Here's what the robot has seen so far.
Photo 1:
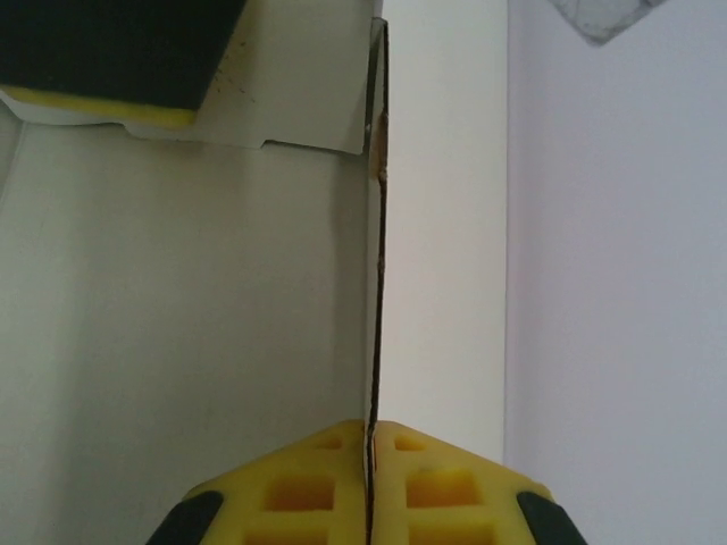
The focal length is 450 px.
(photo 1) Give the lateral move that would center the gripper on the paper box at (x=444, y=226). Right 0.068 m
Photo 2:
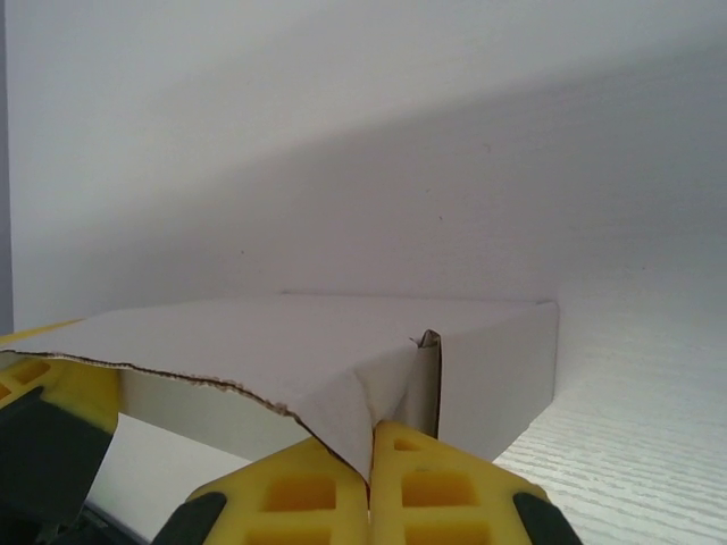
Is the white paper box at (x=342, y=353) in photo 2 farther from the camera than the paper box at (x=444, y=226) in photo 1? No
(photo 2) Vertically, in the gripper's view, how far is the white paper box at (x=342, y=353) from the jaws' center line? Up 0.018 m
